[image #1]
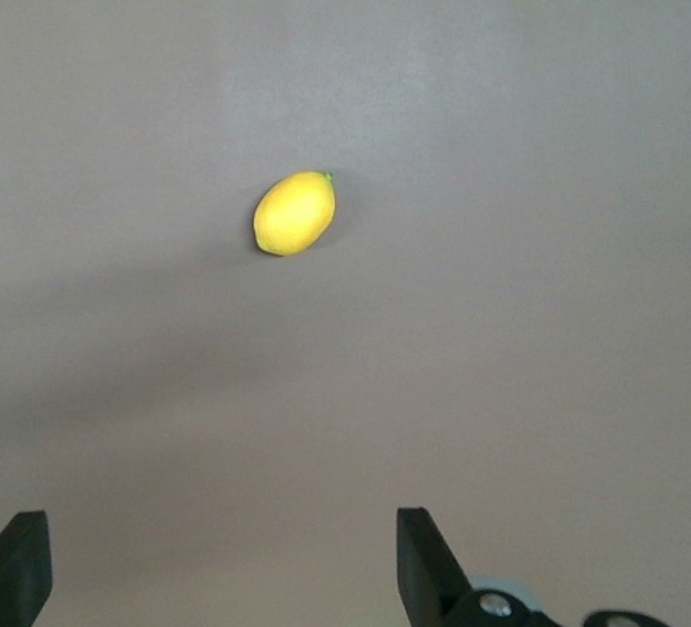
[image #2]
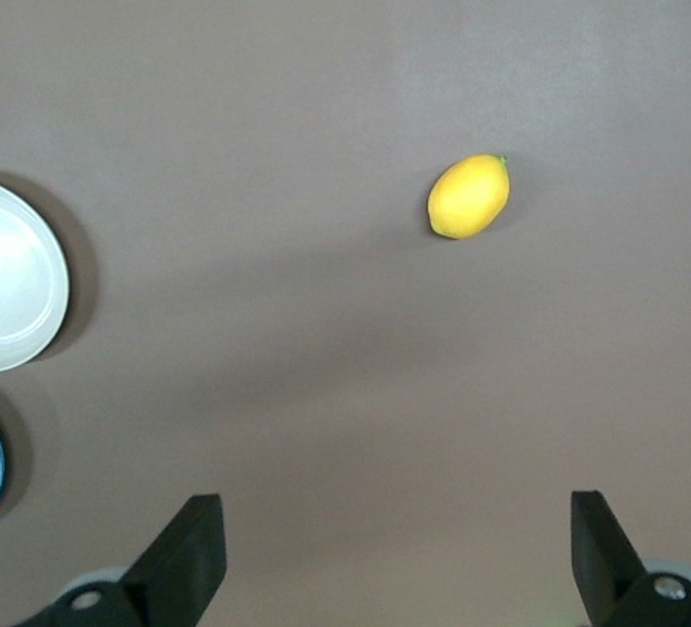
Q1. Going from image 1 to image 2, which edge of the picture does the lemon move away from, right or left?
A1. left

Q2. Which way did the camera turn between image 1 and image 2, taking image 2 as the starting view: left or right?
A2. right

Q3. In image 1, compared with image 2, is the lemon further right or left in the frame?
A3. left

